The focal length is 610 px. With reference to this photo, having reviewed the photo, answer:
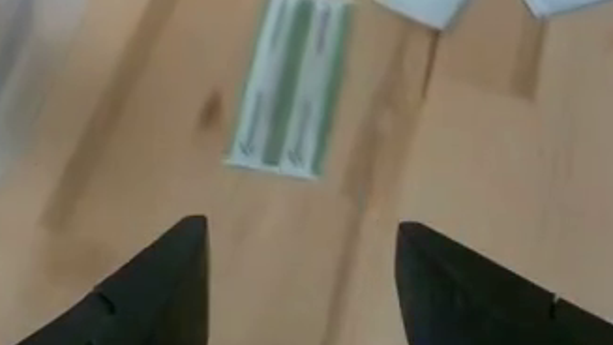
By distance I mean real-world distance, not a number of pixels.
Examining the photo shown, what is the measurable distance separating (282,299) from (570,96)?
146 mm

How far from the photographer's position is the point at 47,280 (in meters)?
0.22

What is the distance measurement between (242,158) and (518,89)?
118 mm

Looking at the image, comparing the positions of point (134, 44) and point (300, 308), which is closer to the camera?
point (300, 308)

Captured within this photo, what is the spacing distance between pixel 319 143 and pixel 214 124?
0.144 feet

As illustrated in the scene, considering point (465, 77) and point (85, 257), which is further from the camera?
point (465, 77)

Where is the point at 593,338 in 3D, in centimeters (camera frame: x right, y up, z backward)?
(3.1, -1.8, -6.9)

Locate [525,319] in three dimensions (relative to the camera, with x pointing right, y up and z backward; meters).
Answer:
(0.025, -0.017, -0.073)

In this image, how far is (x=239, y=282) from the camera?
8.85 inches

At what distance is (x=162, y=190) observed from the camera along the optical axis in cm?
23.7

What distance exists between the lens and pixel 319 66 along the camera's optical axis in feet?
0.85

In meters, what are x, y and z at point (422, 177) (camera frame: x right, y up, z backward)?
(0.045, -0.001, -0.243)

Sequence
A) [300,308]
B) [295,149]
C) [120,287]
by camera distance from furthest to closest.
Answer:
[295,149] > [300,308] > [120,287]

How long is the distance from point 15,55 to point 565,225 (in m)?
0.22

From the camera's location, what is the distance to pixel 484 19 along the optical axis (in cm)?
27.2

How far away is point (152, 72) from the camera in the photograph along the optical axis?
25.7 cm

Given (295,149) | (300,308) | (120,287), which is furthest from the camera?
(295,149)

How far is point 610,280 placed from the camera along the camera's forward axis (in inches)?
9.07

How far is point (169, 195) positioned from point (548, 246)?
0.473 ft

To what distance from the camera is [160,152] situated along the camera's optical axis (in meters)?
0.24

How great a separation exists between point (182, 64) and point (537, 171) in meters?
0.15

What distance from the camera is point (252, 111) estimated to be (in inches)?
9.90
